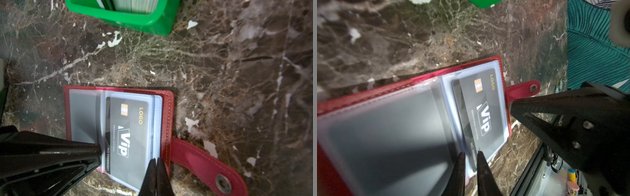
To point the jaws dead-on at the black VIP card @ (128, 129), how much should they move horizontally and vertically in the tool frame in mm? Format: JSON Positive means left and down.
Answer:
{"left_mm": 26, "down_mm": -13}
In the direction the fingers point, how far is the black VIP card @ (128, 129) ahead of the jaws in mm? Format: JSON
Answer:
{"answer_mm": 28}
